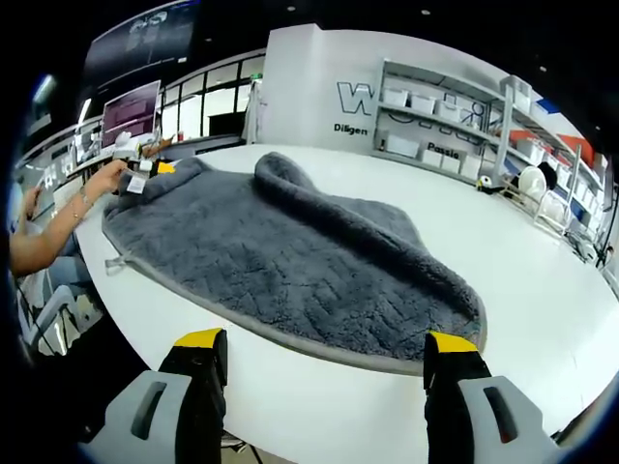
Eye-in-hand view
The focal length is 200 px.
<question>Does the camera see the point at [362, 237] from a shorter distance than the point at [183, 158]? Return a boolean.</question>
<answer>true</answer>
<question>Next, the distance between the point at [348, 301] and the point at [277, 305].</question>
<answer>0.054 m</answer>
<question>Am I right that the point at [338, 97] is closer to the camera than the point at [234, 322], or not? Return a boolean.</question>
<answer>false</answer>
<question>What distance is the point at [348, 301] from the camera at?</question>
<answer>0.153 m</answer>
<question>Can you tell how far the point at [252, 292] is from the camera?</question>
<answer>0.152 m</answer>
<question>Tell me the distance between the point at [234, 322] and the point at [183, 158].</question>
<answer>2.608 m</answer>
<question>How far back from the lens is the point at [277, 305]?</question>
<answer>0.143 m</answer>
